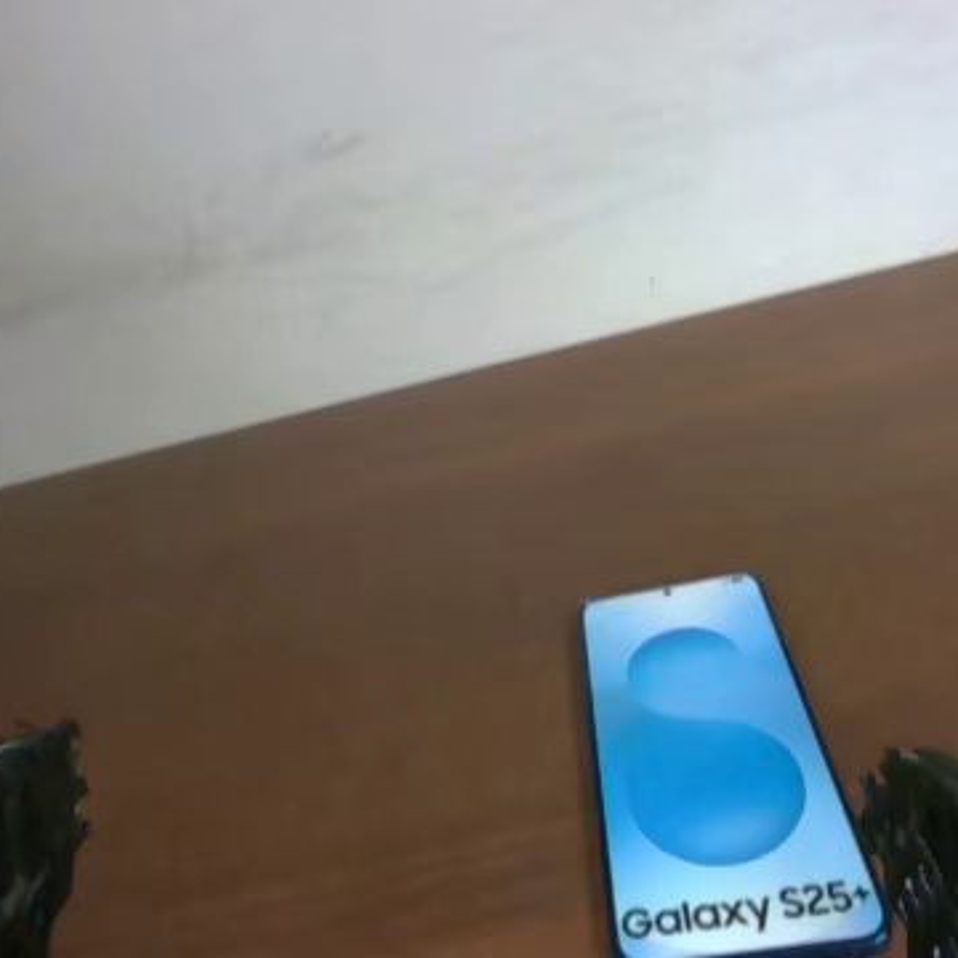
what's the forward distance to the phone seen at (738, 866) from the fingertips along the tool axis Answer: 10.5 cm
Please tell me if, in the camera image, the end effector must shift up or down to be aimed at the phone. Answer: down
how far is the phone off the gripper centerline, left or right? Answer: 7.2 cm to the right
